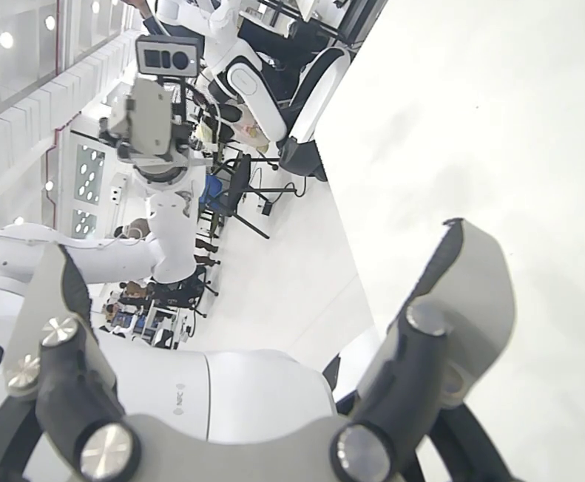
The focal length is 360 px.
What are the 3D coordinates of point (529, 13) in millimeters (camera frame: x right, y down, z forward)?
(190, -186, 294)

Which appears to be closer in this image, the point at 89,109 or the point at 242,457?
the point at 242,457

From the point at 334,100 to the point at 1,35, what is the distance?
528.3 cm

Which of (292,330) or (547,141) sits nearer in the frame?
(547,141)

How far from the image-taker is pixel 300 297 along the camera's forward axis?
2.138 m

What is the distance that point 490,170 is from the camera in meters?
0.287

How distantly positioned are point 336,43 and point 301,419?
2.381m

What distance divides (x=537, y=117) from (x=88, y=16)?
21.645 feet

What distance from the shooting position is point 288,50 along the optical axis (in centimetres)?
224.0

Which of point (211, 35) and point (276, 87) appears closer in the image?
point (211, 35)

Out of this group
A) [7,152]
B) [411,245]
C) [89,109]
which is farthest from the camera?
[89,109]

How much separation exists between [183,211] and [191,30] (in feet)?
4.775

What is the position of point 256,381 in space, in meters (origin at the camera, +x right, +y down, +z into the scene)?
(-0.051, 0.195, 0.469)

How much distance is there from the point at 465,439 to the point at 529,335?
0.596ft

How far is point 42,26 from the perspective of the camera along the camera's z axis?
4130 millimetres

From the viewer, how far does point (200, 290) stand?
418.3 centimetres

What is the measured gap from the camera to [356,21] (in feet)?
7.041

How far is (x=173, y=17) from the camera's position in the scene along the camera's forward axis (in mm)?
1413

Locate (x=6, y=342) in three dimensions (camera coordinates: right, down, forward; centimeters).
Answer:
(-33.2, 11.9, 34.5)

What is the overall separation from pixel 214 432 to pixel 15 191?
5.830 metres

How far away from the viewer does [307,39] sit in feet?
7.419

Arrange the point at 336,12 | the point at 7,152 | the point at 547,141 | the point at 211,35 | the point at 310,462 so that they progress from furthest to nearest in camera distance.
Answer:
the point at 7,152
the point at 336,12
the point at 211,35
the point at 547,141
the point at 310,462

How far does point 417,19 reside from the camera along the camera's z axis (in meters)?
0.438
